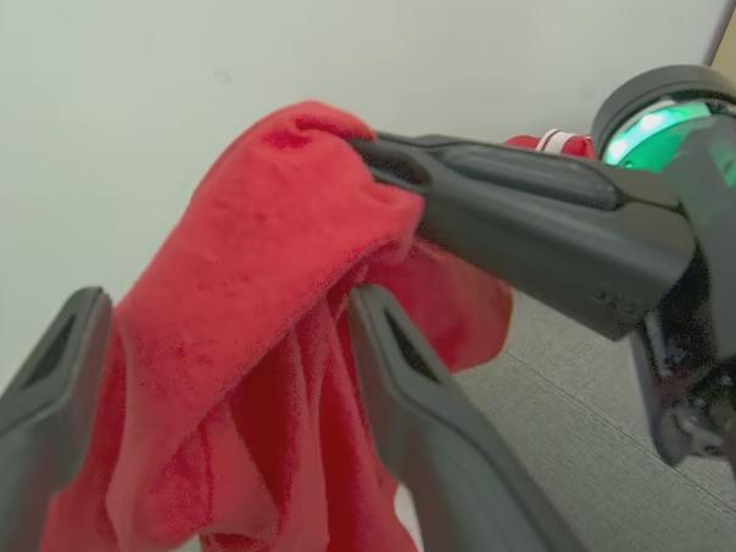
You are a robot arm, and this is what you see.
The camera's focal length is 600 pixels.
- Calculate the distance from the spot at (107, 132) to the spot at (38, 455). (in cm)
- They're about 62.4 cm apart.
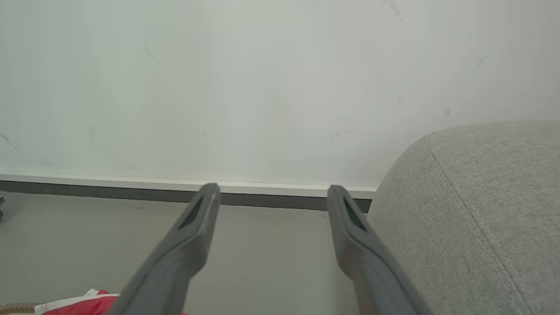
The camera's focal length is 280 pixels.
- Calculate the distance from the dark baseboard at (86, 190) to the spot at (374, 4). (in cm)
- They're about 81.3 cm apart.
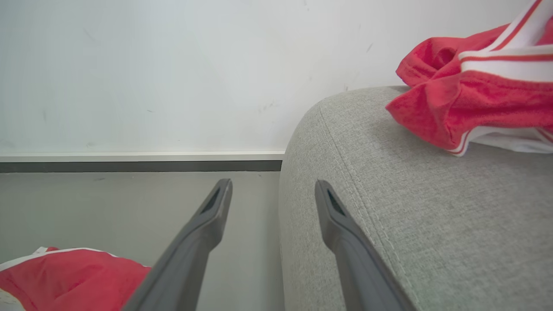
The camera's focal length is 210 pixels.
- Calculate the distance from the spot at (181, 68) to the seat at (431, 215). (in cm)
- They're about 51.8 cm apart.
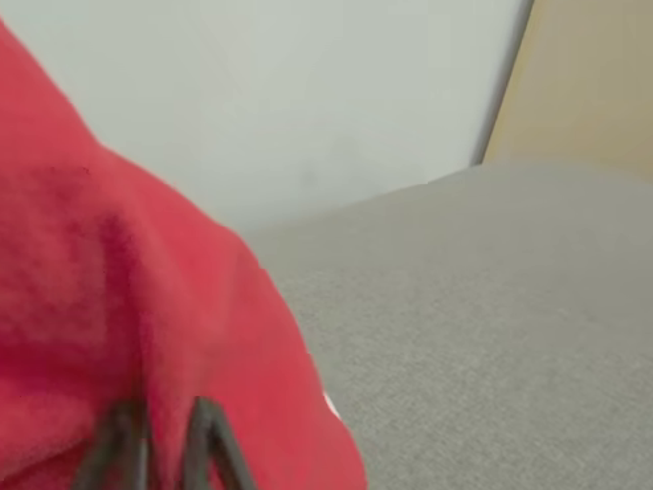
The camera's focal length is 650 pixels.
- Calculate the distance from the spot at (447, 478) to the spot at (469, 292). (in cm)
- They're about 17.6 cm apart.
